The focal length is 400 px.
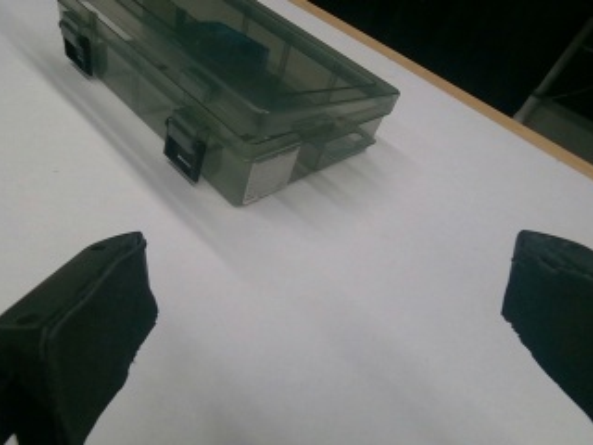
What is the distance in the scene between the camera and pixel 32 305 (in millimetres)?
62

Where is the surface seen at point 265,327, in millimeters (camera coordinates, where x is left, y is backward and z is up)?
(13, -168, -44)

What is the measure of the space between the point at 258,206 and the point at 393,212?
8.7 cm

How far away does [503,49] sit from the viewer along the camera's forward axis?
5.965 feet

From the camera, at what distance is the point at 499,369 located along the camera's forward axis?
0.19 meters

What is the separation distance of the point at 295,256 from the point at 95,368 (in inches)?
5.44

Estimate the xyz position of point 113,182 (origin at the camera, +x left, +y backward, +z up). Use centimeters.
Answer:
(9.2, -20.2, 2.0)

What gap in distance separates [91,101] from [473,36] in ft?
6.62

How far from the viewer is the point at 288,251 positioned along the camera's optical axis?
20.3cm

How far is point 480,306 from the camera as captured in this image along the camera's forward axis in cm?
21.3

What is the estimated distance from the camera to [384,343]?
17.9 centimetres

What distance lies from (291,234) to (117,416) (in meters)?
0.12

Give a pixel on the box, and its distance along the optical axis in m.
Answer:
(225, 88), 0.186 m

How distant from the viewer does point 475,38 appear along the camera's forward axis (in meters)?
1.85

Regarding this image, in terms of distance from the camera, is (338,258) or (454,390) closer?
(454,390)

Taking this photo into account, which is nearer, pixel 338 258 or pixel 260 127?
pixel 260 127

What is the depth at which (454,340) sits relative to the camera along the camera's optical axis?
19.3 cm

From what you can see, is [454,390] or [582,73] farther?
[582,73]
